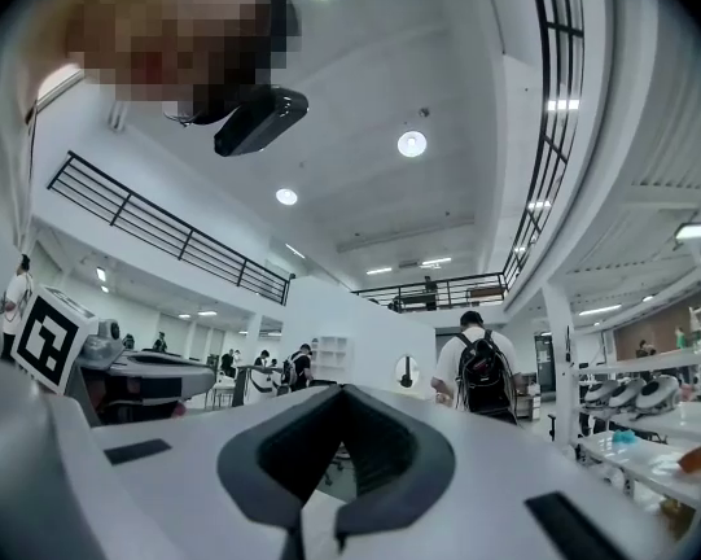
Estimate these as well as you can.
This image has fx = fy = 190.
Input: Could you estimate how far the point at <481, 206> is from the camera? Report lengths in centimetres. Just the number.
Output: 495.1
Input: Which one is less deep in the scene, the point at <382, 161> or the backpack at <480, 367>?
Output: backpack at <480, 367>
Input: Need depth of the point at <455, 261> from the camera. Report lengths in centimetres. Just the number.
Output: 779.4
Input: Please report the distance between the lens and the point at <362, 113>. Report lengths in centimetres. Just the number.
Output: 334.9
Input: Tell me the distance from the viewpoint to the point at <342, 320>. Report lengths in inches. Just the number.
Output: 165.3
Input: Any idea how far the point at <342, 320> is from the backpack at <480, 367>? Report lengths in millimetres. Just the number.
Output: 3372
